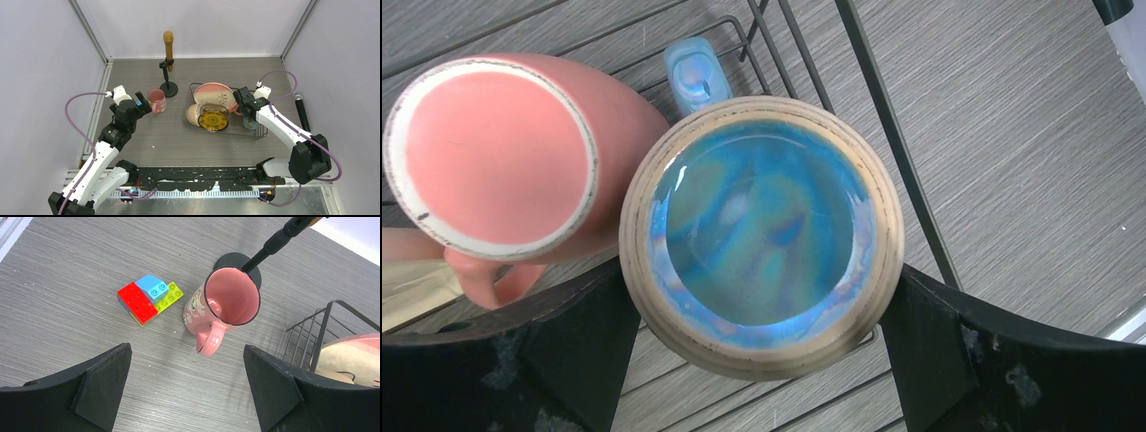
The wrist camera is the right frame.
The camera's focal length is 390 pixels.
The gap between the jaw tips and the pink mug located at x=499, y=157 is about 3.5 in.
